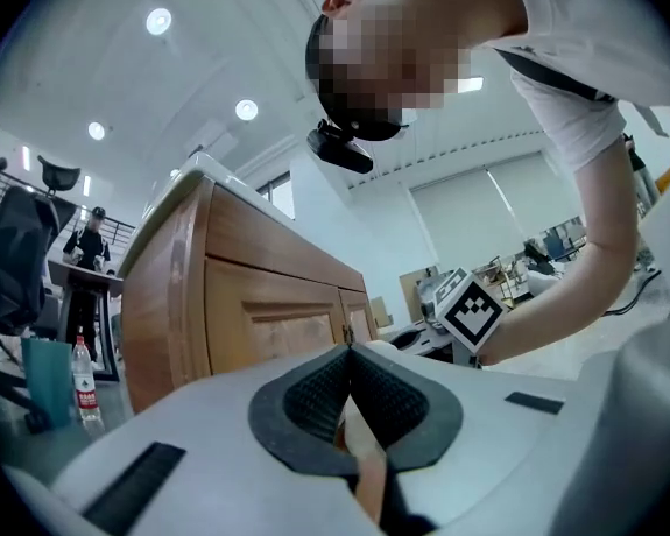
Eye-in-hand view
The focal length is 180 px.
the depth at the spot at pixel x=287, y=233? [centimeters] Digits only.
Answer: 26.1
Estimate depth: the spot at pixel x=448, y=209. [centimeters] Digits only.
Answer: 327.0
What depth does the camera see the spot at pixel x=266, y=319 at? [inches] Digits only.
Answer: 7.1
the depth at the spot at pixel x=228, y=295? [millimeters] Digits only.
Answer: 146
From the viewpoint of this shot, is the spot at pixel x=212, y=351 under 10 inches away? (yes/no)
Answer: Yes.
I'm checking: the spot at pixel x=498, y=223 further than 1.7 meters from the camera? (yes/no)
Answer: Yes.
